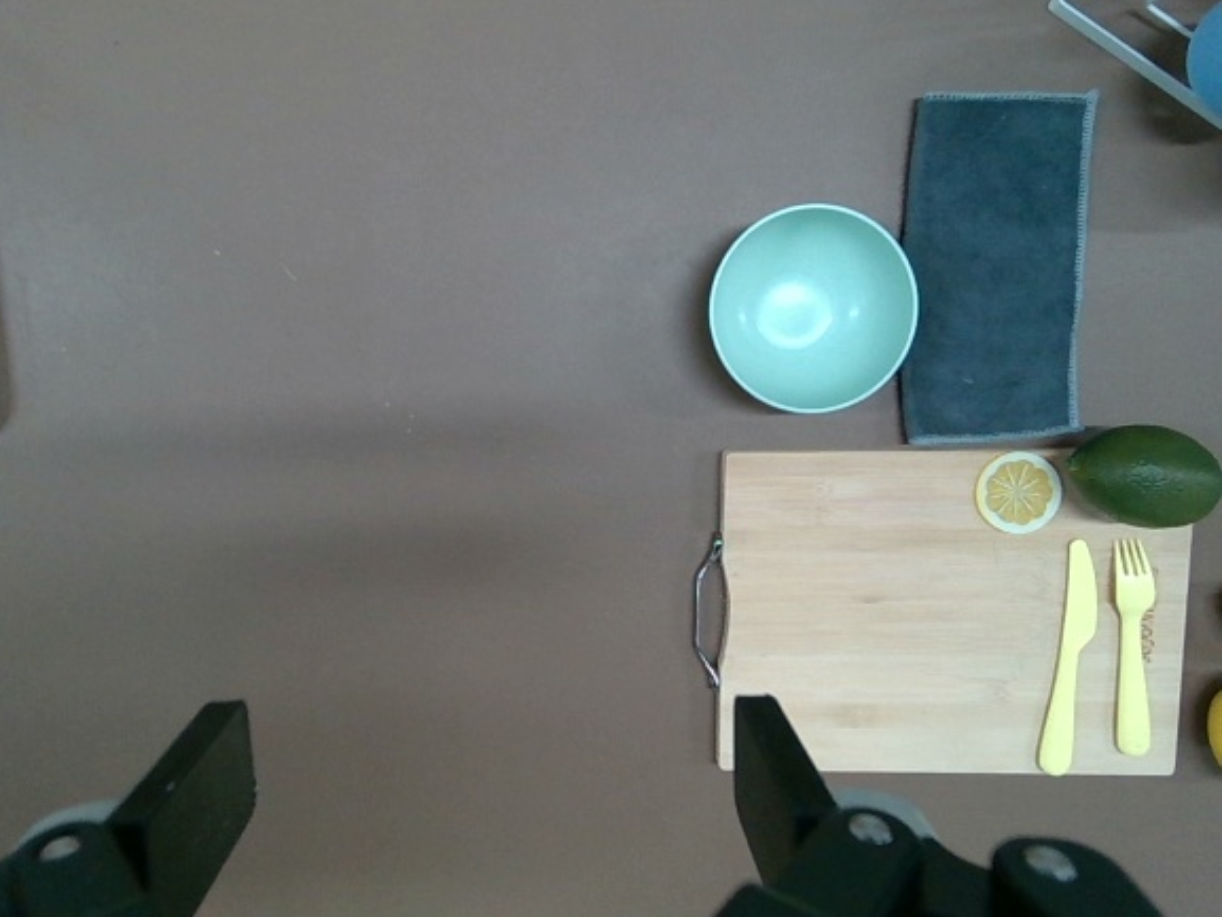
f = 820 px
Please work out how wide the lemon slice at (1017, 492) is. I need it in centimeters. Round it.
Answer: 6 cm
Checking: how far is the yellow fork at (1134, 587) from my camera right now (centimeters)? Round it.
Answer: 57 cm
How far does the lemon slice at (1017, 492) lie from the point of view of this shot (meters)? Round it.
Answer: 0.57 m
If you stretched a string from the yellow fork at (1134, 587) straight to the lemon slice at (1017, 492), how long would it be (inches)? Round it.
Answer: 4 in
